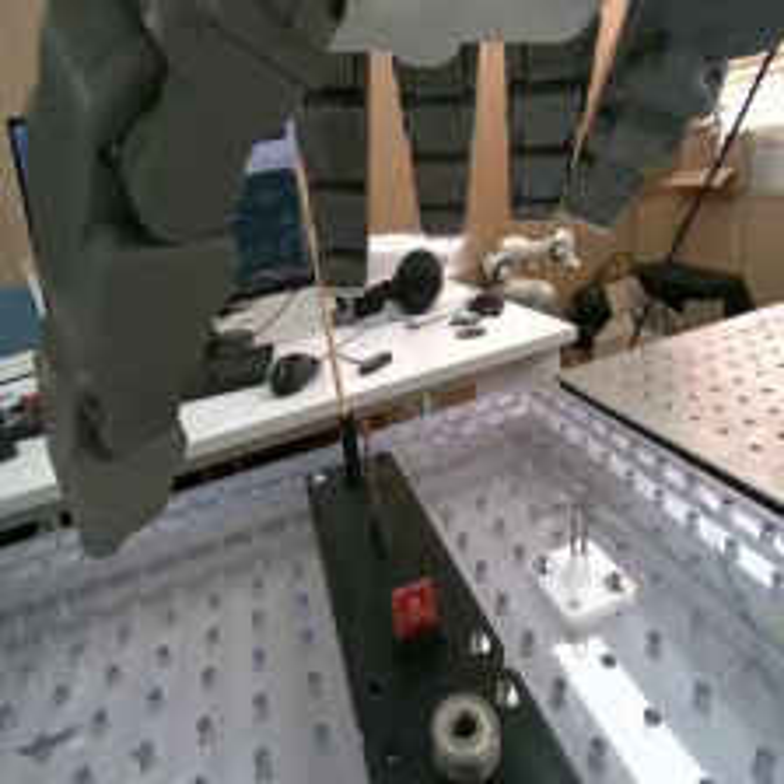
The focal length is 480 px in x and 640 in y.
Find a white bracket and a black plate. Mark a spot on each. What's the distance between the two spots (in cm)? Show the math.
White bracket: at (582, 589), depth ≈ 23.4 cm
Black plate: at (390, 544), depth ≈ 28.5 cm
Offset in the image plane ≈ 9.5 cm
Depth offset = 28.5 − 23.4 = 5.1 cm
Straight-line distance = √(offset in the image plane² + depth offset²) = √(9.5² + 5.1²) = 10.8 cm
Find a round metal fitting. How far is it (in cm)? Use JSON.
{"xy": [467, 733], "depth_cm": 17.3}
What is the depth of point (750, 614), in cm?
21.7
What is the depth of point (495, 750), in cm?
16.3
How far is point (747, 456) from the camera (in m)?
0.317
